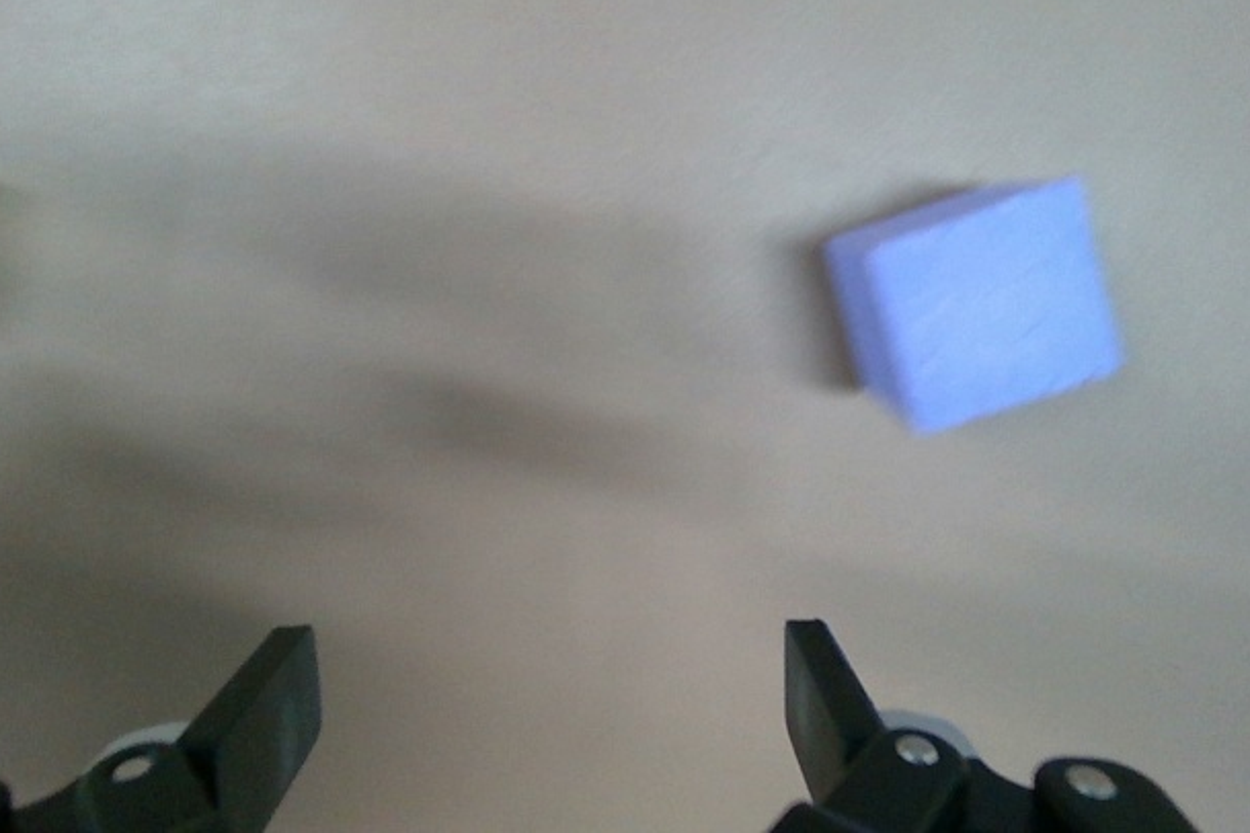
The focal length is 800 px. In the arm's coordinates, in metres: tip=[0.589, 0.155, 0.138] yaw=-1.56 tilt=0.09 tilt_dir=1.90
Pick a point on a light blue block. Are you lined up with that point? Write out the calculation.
Light blue block: pixel (973, 294)
Going straight down, the gripper lands at: (606, 447)
Offset right in the image ≈ 0.112 m
Offset up in the image ≈ 0.062 m
Image right, in the arm's axes = (cos(yaw), sin(yaw)) = (cos(-1.56), sin(-1.56)) = (0.011, -1.000)
Image up, in the arm's axes = (-sin(yaw), cos(yaw)) = (1.000, 0.011)
Move = offset right · image right + offset up · image up = 0.112 · (0.011, -1.000) + 0.062 · (1.000, 0.011) = (0.063, -0.111) m
New position = tip + move = (0.589, 0.155) + (0.063, -0.111) = (0.652, 0.044) m
Distance to move = √(0.063² + (-0.111)²) = 0.128 m
Lined up (within 0.02 m)? 0.128 ≥ 0.02, so no
